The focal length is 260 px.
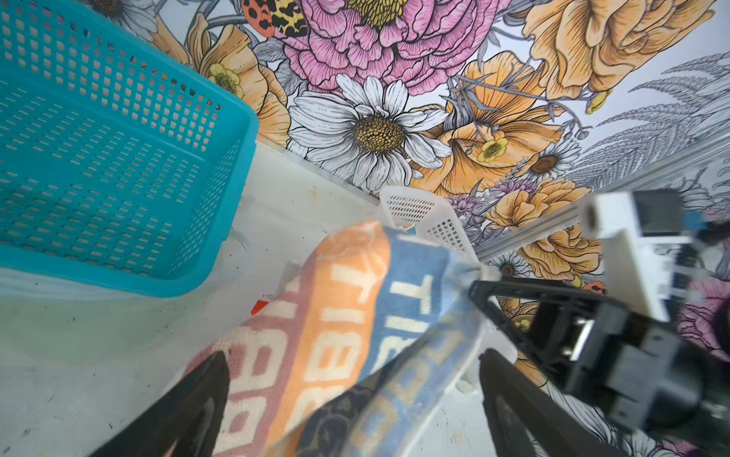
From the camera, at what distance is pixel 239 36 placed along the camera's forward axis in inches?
15.43

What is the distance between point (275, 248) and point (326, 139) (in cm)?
24.5

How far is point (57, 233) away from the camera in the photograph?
0.256 metres

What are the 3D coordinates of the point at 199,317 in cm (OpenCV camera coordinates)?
(-18.3, 10.6, 30.0)

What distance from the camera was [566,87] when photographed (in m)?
0.459

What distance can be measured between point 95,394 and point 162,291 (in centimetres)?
12.2

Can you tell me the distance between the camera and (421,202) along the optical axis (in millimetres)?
593

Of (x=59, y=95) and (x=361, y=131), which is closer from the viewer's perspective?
(x=59, y=95)

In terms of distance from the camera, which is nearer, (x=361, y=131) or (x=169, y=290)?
(x=169, y=290)

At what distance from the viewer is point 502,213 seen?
73.0cm

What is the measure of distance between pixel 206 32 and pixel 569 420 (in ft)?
1.737

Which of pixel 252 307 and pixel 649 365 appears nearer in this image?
pixel 649 365

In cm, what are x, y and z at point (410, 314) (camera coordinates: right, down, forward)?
(4.3, 7.0, 20.3)

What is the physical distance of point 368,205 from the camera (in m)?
0.611

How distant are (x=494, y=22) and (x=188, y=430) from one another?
523 mm

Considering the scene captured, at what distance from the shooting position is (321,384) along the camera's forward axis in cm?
16.8

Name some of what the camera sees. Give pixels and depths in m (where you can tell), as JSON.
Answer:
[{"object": "towel", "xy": [335, 316]}, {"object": "blue basket", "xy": [118, 158], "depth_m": 0.320}]

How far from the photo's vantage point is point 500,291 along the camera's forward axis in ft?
0.679
